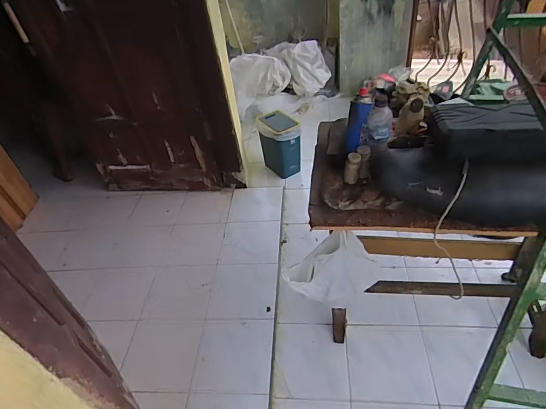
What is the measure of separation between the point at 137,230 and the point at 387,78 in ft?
6.367

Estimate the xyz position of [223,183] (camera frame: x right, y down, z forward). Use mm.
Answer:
(-299, -128, 2225)

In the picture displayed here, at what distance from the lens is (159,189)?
231.1cm

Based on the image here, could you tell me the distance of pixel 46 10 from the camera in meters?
1.815

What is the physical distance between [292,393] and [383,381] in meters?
0.354

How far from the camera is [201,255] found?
1.855m

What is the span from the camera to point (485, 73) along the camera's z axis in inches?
93.96

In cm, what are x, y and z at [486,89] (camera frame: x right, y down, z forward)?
(113.9, -61.6, 195.9)

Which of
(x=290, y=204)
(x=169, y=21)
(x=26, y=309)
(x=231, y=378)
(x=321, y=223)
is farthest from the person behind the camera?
(x=290, y=204)

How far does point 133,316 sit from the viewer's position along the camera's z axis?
164.7 cm

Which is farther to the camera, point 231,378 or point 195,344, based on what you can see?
point 195,344

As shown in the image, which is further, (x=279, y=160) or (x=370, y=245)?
(x=279, y=160)

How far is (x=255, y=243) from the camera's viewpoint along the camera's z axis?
1.930m

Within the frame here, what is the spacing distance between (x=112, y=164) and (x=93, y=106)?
0.364 meters

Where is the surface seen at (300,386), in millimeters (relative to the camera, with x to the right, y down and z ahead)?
(103, 682, 1373)

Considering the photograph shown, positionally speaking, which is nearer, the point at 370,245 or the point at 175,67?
the point at 370,245

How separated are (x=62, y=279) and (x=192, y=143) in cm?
95.8

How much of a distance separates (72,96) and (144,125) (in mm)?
520

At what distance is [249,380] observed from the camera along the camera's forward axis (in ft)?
4.526

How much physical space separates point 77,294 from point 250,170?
116.7 centimetres

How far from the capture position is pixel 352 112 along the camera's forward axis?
3.565 ft

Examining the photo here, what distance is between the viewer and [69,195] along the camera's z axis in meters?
2.465

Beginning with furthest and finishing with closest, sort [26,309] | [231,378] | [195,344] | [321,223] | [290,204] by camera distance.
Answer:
1. [290,204]
2. [195,344]
3. [231,378]
4. [321,223]
5. [26,309]
